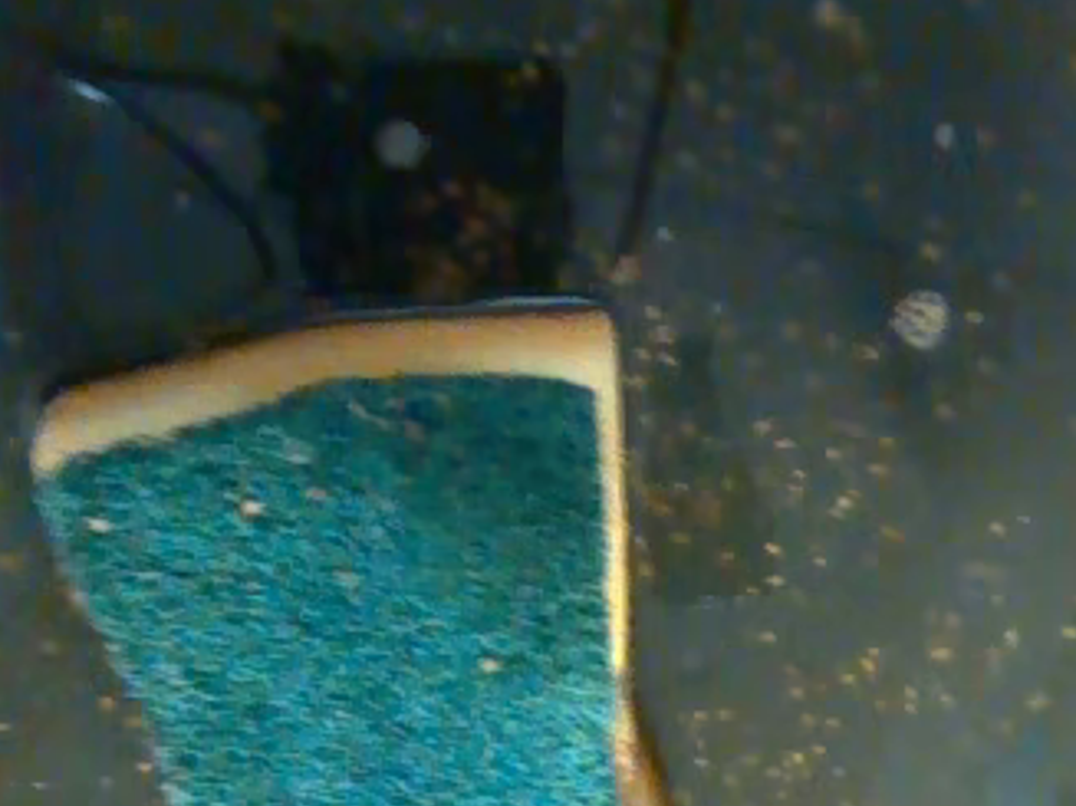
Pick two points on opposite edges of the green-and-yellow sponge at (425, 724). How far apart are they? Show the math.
Real span ≈ 4.6 cm
Opposite edges: (152, 762), (631, 697)
Span in pixels = √((631 - 152)² + (762 - 697)²) = 483 px
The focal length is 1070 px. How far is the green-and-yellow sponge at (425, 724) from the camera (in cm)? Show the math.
Depth = focal length · real span / span in pixels = 1070 · 4.6 / 483 = 10.2 cm
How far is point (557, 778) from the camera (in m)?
0.106
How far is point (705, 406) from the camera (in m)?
0.127
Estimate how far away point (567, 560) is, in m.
0.100
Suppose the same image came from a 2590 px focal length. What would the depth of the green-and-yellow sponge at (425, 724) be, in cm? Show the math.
Depth = focal length · real span / span in pixels = 2590 · 4.6 / 483 = 24.7 cm
